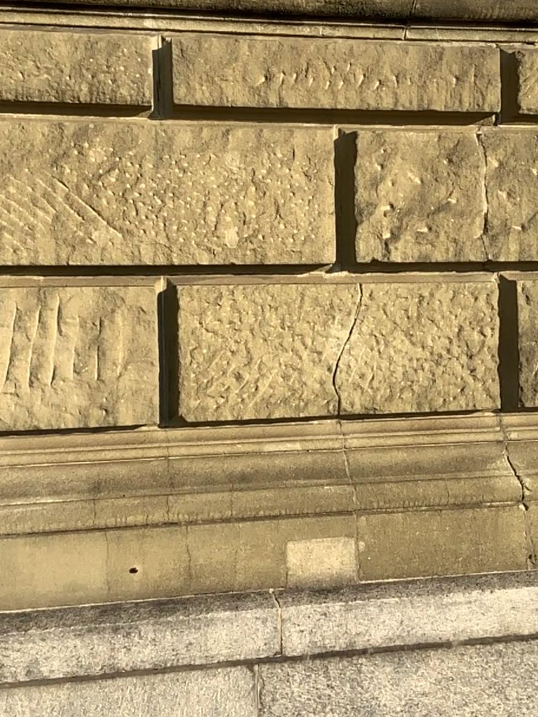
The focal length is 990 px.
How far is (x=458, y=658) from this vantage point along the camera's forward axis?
312 centimetres

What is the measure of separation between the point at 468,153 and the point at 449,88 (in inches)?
8.9

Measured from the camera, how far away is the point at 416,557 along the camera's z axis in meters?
3.23

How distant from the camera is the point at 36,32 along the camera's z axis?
3.06 m

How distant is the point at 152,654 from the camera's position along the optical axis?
117 inches

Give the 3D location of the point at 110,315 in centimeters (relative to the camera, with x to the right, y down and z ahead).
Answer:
(-50, -14, 312)

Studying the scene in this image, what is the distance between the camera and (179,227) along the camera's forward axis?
3.13 metres

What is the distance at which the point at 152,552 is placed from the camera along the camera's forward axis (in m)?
3.09

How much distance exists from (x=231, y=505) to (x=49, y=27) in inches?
63.1

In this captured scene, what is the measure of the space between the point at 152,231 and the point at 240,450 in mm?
762

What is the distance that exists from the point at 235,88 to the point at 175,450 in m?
1.18

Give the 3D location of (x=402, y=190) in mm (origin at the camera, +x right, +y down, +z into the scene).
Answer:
(446, -561, 3249)

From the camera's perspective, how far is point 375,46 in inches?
126

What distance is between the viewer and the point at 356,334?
10.7 ft

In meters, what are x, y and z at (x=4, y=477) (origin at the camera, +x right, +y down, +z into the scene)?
(-0.82, 0.37, 3.10)

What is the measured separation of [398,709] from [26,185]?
1989 mm

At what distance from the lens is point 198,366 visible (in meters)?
3.19

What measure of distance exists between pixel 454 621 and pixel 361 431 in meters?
0.67
